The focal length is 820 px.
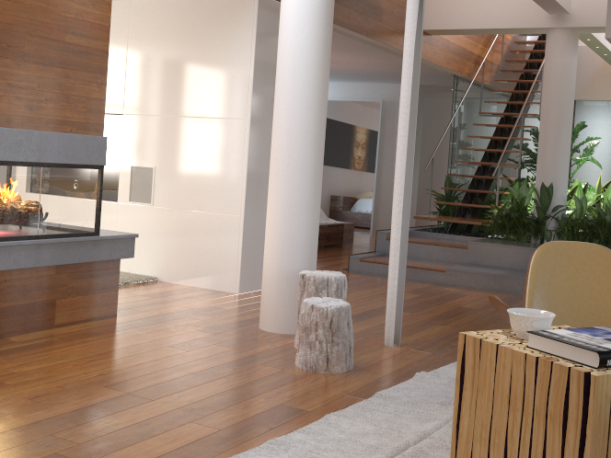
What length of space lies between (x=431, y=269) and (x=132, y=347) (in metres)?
3.84

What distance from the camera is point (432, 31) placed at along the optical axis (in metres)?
8.87

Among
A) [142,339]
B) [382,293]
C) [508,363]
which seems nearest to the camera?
[508,363]

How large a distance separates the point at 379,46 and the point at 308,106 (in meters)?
3.81

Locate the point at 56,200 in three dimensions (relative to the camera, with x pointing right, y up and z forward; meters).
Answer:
(-1.38, 0.16, 4.59)

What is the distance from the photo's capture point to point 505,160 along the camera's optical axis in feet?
32.7

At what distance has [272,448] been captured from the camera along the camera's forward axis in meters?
2.95

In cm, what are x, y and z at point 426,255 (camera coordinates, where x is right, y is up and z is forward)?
(122, -26, 823)

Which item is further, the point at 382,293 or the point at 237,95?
the point at 382,293

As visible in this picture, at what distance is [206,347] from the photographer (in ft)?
14.6

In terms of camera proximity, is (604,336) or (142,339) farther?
(142,339)

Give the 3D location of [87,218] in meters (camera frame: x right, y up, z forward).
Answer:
(-1.27, 0.06, 4.81)

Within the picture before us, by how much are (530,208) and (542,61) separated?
9.11 feet

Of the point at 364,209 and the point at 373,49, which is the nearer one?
the point at 373,49

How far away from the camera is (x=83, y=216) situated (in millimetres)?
4775

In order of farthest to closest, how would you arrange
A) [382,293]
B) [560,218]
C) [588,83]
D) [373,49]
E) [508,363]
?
[588,83] → [373,49] → [560,218] → [382,293] → [508,363]

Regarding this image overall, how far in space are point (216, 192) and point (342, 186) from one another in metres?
6.67

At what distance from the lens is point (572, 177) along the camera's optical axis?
40.4 feet

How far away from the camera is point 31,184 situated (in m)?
4.42

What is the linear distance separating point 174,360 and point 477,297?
341cm

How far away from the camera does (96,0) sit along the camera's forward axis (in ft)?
15.3

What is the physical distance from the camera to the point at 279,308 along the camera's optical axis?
490cm

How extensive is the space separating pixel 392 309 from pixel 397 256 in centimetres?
31
